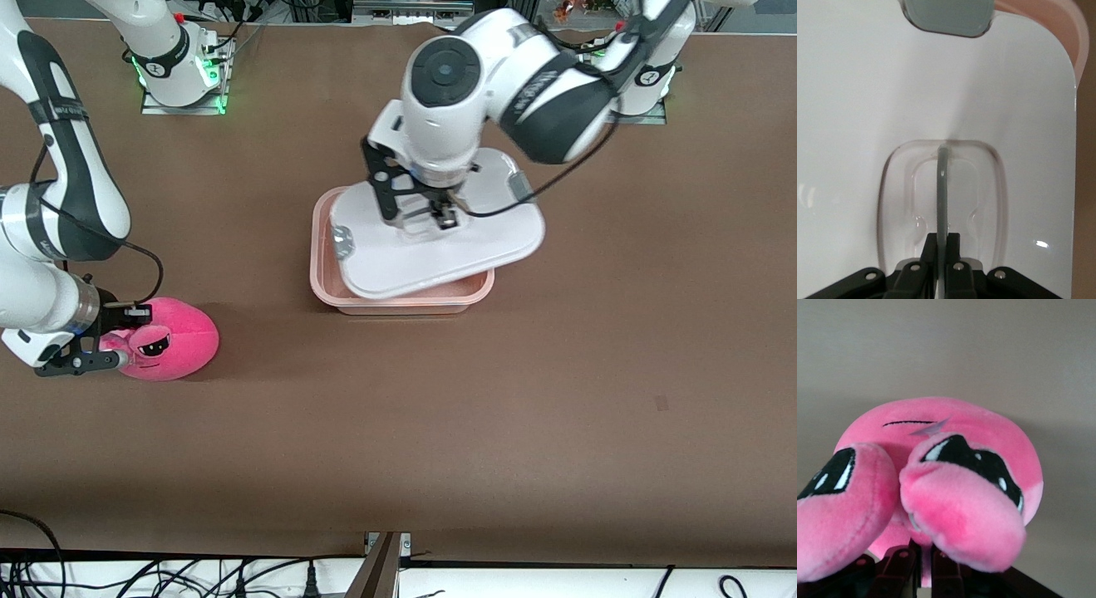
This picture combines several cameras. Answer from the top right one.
Determine the distance from the grey side clip at column 948, row 15 to the lid at column 847, row 111. No need to be exact. Spell it out.
Eleven centimetres
Who's closer to the camera, pixel column 985, row 292 or the lid at column 847, row 111?
Pixel column 985, row 292
Please tell me the depth of the grey side clip at column 948, row 15 as seen from the camera. No need to be exact. Spell it out.
Twenty centimetres
Pixel column 912, row 19 to pixel column 873, row 176, how far? No need to be exact. Spell it out.
Thirteen centimetres
Say the depth of pixel column 966, row 50. No need to be exact. Spell it out.
Twenty centimetres
For this image, determine the depth of pixel column 920, row 30. No need to be exact. Spell it out.
Twenty centimetres
